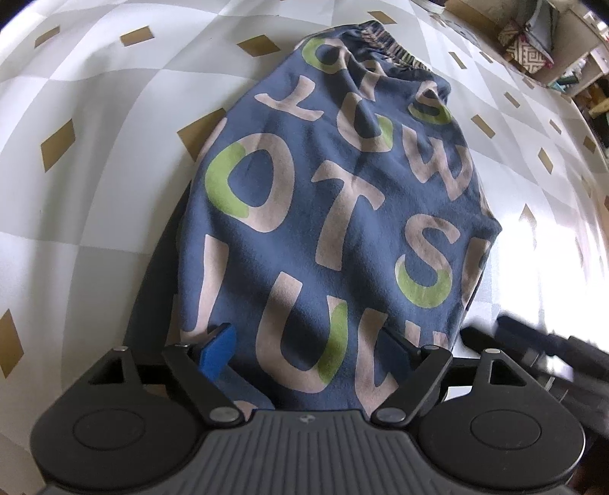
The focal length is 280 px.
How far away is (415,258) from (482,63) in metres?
0.631

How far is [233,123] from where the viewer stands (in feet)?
0.604

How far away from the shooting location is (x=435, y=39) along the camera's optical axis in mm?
366

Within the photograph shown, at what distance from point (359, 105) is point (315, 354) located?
20.5 cm

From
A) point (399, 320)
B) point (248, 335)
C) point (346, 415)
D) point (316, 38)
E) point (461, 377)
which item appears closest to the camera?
point (346, 415)

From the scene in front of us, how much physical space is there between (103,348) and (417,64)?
43.0cm

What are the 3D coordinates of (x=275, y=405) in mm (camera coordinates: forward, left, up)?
(155, 19, -85)

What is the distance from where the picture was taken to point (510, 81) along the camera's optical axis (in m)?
0.473

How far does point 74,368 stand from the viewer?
0.441 feet

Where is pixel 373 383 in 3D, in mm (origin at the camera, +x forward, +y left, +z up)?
(172, -44, -78)

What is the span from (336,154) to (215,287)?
0.129 meters

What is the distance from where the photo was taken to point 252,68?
0.240m

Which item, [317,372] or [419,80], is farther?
[419,80]

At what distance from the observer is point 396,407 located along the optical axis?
63 mm

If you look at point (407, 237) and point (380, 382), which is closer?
point (380, 382)

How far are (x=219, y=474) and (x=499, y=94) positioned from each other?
685 millimetres

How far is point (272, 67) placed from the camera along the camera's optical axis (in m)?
0.250

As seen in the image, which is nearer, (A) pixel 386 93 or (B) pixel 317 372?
(B) pixel 317 372

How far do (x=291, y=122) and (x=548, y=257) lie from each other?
333 mm

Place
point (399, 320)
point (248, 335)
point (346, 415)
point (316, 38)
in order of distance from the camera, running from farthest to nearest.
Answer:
point (316, 38)
point (399, 320)
point (248, 335)
point (346, 415)

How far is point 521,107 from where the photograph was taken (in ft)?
1.398

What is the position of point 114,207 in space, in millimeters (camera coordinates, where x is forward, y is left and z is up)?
(162, 134, 39)

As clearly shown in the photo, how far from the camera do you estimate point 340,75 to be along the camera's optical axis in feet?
0.777
